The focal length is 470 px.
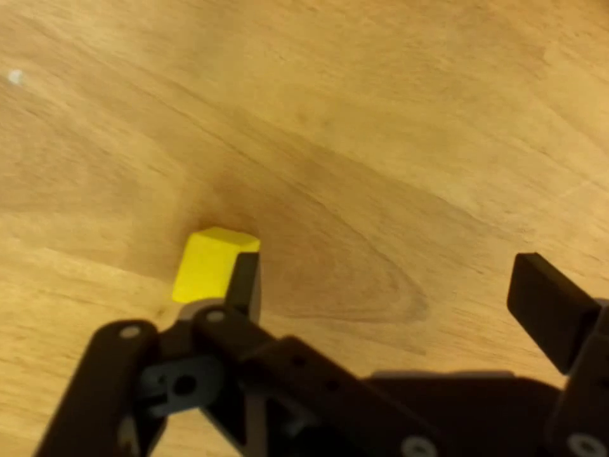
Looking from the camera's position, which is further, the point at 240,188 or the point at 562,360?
the point at 240,188

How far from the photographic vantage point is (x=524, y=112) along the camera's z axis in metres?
0.209

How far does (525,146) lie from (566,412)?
16.7cm

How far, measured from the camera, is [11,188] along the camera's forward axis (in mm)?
171

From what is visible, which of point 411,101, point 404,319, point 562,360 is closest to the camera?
point 562,360

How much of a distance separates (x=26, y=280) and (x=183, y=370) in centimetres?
10.7

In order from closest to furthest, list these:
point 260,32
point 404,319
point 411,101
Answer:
point 260,32 < point 411,101 < point 404,319

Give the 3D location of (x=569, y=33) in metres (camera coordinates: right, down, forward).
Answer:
(0.115, -0.085, 0.202)

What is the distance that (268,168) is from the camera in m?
0.191

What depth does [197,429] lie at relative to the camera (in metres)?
0.219

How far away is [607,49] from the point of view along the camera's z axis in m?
0.209

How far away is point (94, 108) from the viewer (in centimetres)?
17.0

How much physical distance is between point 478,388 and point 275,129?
0.419 ft

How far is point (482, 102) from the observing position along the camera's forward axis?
203 millimetres

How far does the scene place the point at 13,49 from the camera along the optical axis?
159mm

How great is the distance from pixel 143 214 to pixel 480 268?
0.160 meters

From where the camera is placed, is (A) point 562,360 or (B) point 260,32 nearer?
(A) point 562,360

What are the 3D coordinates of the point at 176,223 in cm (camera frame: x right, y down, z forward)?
(-5.2, -0.2, 18.9)

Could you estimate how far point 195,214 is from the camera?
0.190 m

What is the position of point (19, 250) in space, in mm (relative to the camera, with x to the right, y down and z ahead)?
(-108, 8, 178)

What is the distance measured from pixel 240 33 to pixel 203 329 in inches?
4.55

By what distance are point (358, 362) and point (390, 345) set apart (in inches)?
0.72

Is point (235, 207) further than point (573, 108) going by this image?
No
